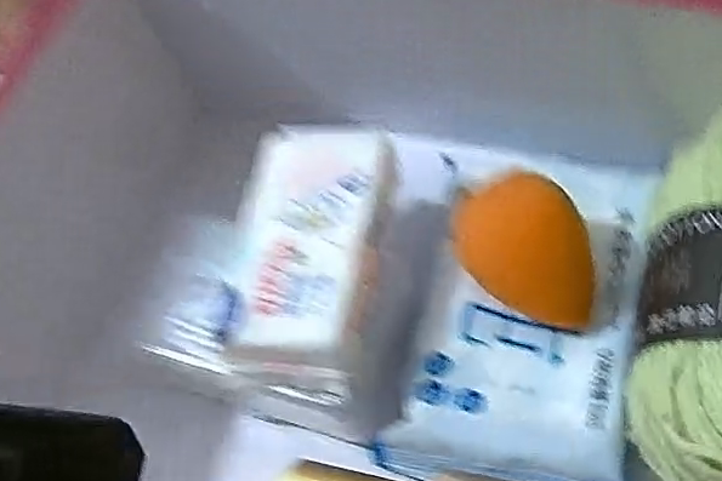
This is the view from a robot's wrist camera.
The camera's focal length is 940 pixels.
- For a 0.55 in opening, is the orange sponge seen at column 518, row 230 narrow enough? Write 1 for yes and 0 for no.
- 0
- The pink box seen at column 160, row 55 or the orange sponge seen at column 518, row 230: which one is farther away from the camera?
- the pink box
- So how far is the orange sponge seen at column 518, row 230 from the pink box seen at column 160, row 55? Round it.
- approx. 6 in
